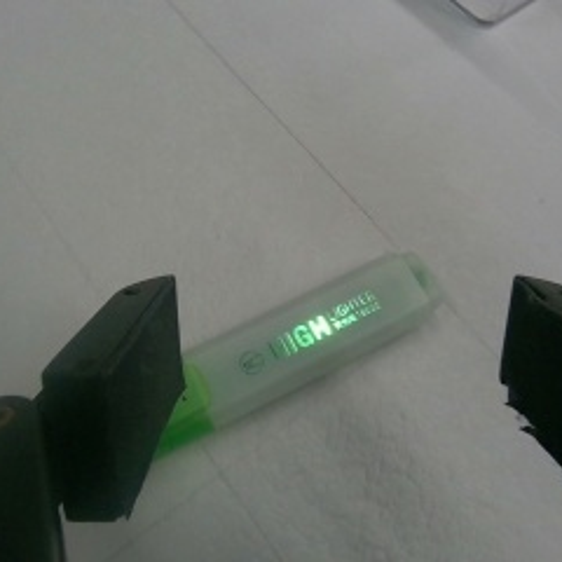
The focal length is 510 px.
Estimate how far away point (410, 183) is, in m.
0.192
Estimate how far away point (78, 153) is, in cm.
18.6
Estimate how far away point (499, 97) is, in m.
0.214
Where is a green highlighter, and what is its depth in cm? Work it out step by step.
Pixel: (317, 336)
Endpoints: (267, 315), (301, 384)
Size in the image = sqrt((301 - 267)^2 + (384 - 315)^2) = 77 px
Actual size: about 2.3 cm
Depth = focal length * actual size / size in the image = 510 * 2.3 / 77 = 15.2 cm
